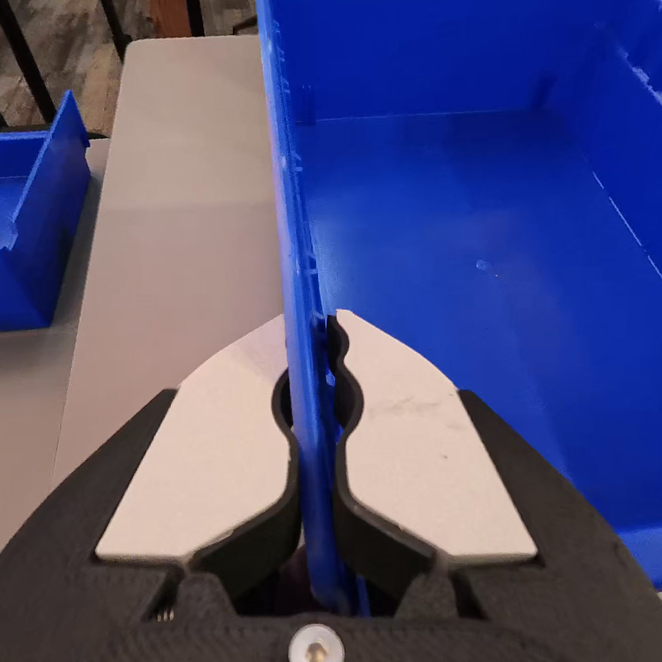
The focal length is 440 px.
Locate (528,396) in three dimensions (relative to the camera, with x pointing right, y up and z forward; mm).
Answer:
(88, -30, 199)

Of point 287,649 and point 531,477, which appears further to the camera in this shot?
point 531,477

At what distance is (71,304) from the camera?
1.419 ft

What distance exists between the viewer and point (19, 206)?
361mm

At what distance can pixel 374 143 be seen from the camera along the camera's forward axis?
0.288 metres

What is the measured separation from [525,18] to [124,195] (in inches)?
11.85

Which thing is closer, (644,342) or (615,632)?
(615,632)

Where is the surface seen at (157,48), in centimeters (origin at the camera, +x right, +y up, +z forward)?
(-21.2, 34.1, 54.5)

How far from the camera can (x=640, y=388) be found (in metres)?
0.201

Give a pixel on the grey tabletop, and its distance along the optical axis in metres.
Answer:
(182,177), 0.376 metres

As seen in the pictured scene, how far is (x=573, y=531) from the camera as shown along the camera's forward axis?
0.066 m

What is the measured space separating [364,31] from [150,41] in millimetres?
433

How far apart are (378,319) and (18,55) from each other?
1764 millimetres

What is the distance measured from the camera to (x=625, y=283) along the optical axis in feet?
0.761

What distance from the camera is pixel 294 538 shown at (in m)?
0.073

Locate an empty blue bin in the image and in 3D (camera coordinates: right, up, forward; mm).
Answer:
(533, 268), at (107, 32, 238)

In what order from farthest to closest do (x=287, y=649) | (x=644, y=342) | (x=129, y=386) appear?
(x=129, y=386), (x=644, y=342), (x=287, y=649)

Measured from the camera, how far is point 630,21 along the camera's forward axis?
251mm

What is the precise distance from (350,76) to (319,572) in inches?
11.02
